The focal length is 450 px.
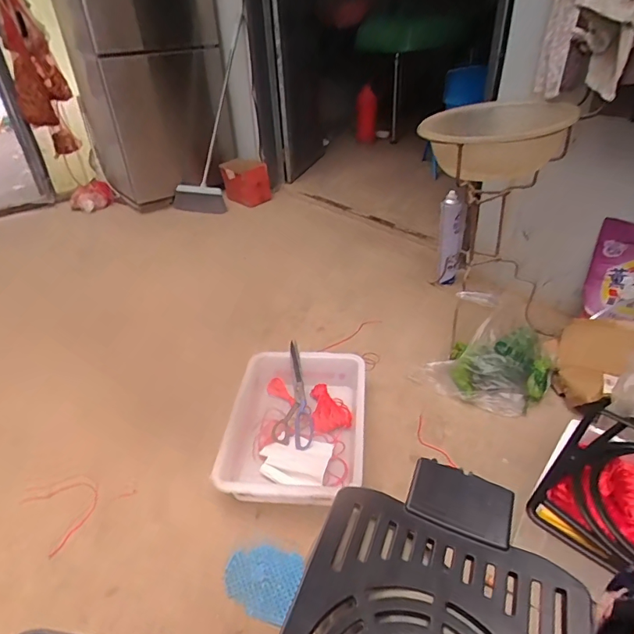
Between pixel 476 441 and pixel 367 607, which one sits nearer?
pixel 367 607

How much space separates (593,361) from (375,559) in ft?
3.343

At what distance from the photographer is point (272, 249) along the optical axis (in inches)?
86.87

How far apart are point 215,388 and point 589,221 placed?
1.188 metres

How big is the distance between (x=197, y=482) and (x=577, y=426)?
0.826 m

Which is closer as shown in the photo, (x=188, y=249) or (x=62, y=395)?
(x=62, y=395)

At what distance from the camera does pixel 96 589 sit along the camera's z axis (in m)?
0.822

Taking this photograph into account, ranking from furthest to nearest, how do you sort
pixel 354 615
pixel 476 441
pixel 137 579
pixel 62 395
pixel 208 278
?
pixel 208 278, pixel 62 395, pixel 476 441, pixel 137 579, pixel 354 615

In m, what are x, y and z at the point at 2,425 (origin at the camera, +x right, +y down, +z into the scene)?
(-0.820, 0.282, 1.175)

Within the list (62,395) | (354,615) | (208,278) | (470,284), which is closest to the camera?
(354,615)

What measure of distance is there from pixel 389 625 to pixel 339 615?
0.042 meters

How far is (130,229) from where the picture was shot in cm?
226.8

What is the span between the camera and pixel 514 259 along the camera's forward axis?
4.526 feet

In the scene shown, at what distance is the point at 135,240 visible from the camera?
2.201m

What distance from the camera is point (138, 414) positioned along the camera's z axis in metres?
1.212

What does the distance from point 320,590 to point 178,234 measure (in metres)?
2.106

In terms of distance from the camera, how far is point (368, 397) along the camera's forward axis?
3.742ft

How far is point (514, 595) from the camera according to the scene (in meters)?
0.400

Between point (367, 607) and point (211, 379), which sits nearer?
point (367, 607)

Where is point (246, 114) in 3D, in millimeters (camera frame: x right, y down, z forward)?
(-391, -1121, 2491)

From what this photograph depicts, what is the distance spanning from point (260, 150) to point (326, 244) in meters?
0.842

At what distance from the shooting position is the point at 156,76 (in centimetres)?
238.4

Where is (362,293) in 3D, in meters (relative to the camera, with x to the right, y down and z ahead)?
(0.157, -0.079, 1.552)
